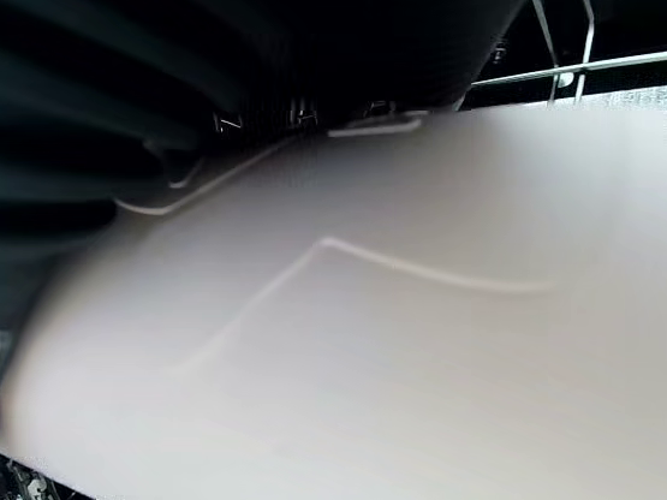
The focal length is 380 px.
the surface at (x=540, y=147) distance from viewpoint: 5 centimeters
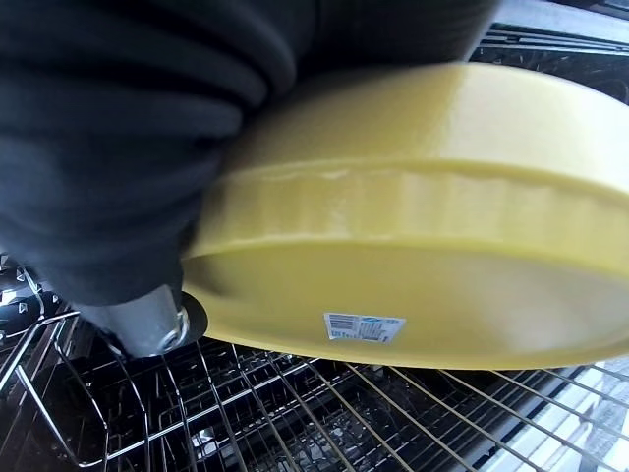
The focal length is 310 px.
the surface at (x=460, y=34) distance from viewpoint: 6 centimeters
